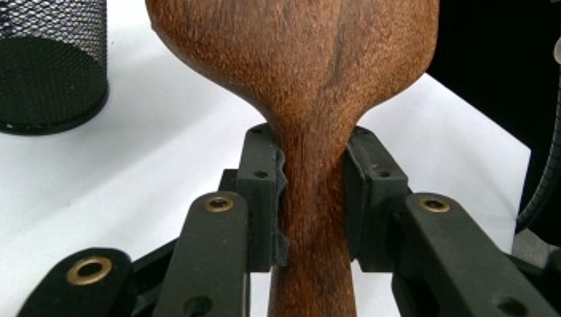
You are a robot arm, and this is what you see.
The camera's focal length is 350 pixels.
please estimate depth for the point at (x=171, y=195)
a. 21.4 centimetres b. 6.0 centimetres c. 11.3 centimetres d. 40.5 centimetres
a. 21.4 centimetres
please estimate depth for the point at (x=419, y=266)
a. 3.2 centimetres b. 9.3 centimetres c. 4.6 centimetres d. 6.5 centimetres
d. 6.5 centimetres
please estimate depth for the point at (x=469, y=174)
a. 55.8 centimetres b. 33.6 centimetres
b. 33.6 centimetres
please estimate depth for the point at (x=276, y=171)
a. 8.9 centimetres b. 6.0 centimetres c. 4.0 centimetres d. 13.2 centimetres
a. 8.9 centimetres
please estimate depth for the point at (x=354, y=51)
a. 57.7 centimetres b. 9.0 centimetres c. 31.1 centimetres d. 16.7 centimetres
b. 9.0 centimetres
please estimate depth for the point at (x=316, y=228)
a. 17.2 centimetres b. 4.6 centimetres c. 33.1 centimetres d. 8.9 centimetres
d. 8.9 centimetres
